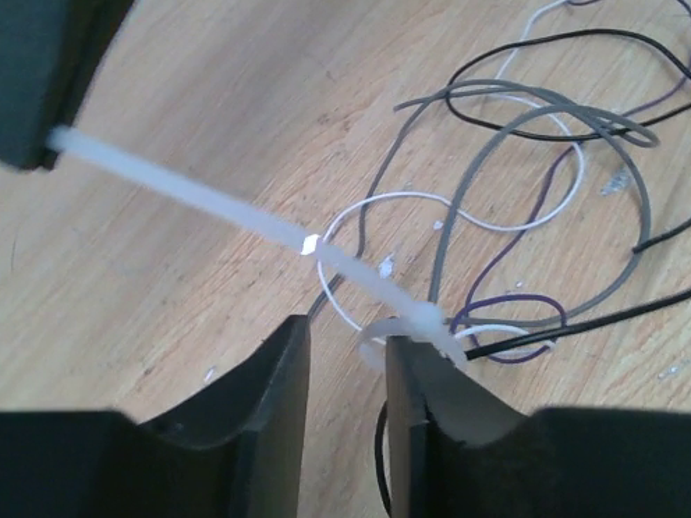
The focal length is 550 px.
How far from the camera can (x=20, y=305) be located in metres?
0.377

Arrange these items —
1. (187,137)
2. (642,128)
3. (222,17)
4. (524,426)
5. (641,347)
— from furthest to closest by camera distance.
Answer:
1. (222,17)
2. (187,137)
3. (642,128)
4. (641,347)
5. (524,426)

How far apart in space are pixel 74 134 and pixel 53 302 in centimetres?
28.7

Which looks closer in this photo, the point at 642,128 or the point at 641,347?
the point at 641,347

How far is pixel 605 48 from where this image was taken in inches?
11.80

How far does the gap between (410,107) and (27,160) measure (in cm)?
25.5

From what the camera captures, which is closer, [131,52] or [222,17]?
[222,17]

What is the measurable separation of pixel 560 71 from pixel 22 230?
0.403 m

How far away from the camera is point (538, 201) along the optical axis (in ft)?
0.863

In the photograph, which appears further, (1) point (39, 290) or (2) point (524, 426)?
(1) point (39, 290)

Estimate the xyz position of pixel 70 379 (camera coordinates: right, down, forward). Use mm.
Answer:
(-163, 71, 318)

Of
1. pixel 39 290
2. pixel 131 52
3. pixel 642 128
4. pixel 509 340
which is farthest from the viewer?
pixel 131 52

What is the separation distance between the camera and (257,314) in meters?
0.293

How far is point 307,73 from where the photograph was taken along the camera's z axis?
395 millimetres

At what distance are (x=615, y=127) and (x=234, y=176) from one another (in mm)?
227

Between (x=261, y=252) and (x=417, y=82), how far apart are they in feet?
0.475

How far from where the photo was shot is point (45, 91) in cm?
10.9

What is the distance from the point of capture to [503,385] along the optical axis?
22.2cm

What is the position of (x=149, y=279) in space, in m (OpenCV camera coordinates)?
(-0.122, 0.013, 0.340)

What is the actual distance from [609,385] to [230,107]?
319 millimetres

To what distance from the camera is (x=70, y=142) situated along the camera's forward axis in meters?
0.117

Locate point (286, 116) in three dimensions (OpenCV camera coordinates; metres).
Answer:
(-0.041, -0.098, 0.377)

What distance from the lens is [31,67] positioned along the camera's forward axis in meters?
0.108
